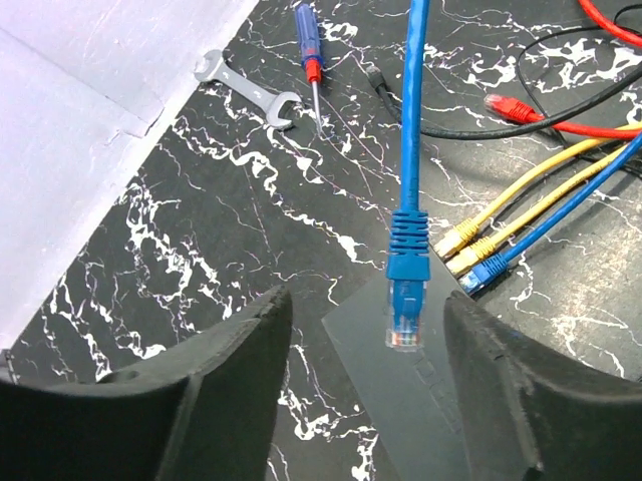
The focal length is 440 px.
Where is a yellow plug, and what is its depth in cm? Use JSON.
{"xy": [479, 250], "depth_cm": 29.6}
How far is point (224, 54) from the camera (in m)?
0.562
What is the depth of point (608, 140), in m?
0.294
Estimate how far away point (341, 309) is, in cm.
31.9
